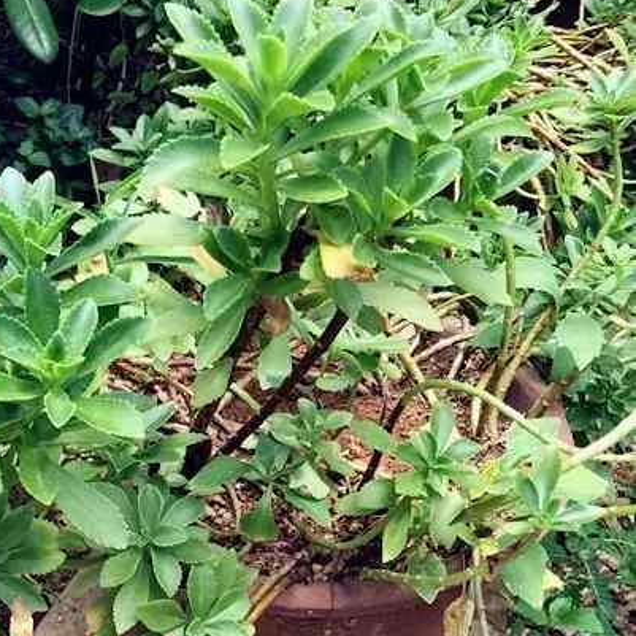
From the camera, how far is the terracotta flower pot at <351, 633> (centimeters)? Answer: It's 113.9 cm away.
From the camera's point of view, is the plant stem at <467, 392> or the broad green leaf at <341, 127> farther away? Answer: The plant stem is further.
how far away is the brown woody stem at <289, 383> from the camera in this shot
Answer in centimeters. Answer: The brown woody stem at <289, 383> sits about 105.8 cm away.
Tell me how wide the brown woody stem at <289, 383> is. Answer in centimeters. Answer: I'd say 0.8 cm.
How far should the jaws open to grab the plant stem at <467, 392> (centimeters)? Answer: Roughly 0.7 cm.
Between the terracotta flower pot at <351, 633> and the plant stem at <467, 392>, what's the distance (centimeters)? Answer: My estimate is 19.3 cm.
